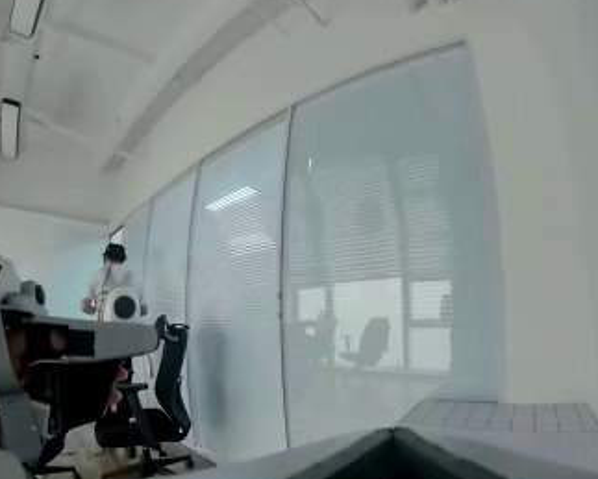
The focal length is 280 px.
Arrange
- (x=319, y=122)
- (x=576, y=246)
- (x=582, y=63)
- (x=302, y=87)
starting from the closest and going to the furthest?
1. (x=576, y=246)
2. (x=582, y=63)
3. (x=319, y=122)
4. (x=302, y=87)

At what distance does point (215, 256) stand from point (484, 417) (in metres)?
1.88

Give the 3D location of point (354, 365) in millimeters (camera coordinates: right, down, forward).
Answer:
(222, 549, 1124)

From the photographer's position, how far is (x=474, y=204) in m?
0.91

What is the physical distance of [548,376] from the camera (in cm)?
57.7

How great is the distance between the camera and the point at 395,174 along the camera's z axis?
3.872ft

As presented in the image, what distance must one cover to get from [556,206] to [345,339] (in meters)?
1.01

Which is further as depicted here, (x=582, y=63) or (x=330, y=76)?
(x=330, y=76)

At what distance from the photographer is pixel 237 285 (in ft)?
5.87

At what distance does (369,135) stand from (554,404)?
137.6cm

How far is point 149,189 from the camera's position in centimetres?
341.2

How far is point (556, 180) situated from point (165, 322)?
7.302 feet

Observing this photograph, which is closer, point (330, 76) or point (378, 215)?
point (378, 215)

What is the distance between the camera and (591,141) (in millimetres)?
634

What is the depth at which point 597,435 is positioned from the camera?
293 mm

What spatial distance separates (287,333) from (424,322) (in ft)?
2.44

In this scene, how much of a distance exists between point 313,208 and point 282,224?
0.757ft

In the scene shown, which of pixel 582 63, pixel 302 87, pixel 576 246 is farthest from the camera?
pixel 302 87

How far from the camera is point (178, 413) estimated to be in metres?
1.60

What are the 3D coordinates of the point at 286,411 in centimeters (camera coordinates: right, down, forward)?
(-11.6, 90.2, 134.9)

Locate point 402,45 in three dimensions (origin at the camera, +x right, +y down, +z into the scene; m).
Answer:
(0.478, -1.080, 1.344)

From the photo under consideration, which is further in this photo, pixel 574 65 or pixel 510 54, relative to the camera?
pixel 510 54

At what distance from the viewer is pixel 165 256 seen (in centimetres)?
267.6
